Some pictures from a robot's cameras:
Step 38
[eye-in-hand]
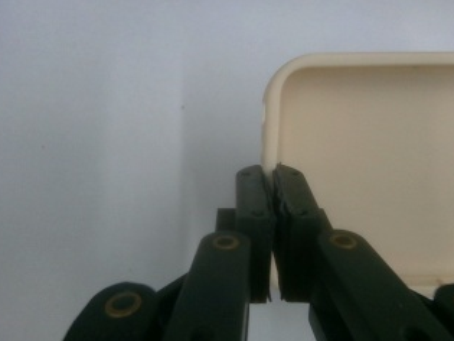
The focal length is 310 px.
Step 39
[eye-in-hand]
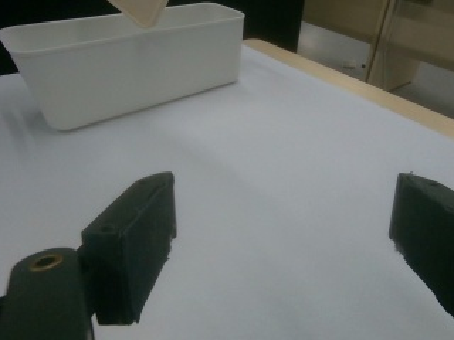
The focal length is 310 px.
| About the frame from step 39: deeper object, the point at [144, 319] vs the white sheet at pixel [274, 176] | The white sheet at pixel [274, 176] |
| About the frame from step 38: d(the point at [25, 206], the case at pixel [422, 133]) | 15.7 centimetres |
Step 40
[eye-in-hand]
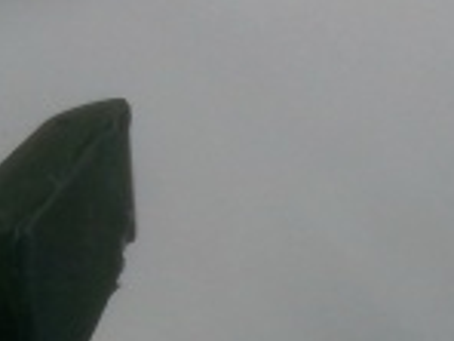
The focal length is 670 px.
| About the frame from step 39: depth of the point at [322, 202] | 27.5 centimetres |
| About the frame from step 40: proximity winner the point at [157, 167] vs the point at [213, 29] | The point at [157, 167] |
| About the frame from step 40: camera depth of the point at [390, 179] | 25.3 centimetres |
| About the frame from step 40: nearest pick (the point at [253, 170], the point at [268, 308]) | The point at [268, 308] |
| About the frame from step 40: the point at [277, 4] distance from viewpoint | 33.9 centimetres |
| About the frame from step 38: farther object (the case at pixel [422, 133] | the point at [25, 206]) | The point at [25, 206] |
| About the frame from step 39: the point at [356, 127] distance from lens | 37.1 centimetres |
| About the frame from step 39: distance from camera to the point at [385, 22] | 155.4 centimetres |
